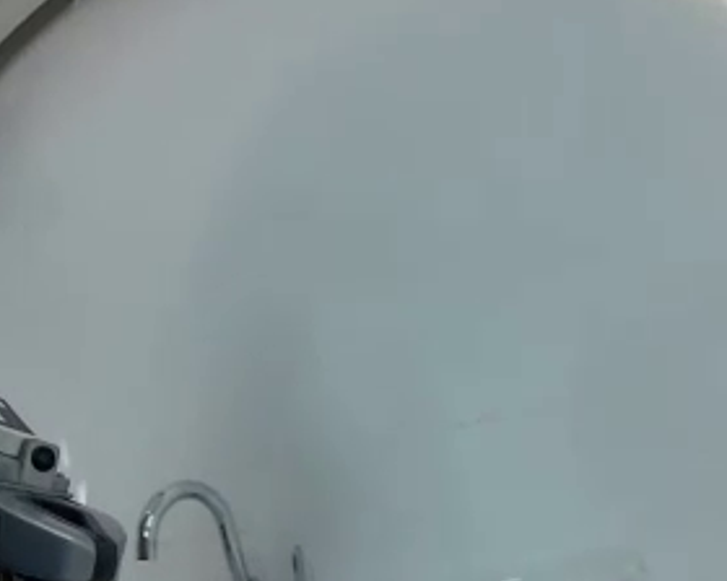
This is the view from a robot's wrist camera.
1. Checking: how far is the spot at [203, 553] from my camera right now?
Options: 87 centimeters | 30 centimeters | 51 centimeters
51 centimeters
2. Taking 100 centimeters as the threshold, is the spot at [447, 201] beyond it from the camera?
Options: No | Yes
No
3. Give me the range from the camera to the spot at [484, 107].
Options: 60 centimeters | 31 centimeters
60 centimeters
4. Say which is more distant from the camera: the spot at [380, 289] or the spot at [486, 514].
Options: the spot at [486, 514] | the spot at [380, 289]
the spot at [380, 289]
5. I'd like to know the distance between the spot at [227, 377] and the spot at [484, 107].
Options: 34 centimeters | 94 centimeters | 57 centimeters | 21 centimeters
57 centimeters
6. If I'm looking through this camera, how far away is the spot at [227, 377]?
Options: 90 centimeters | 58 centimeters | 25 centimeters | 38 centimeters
58 centimeters
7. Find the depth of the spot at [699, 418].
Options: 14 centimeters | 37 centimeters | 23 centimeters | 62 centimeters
37 centimeters
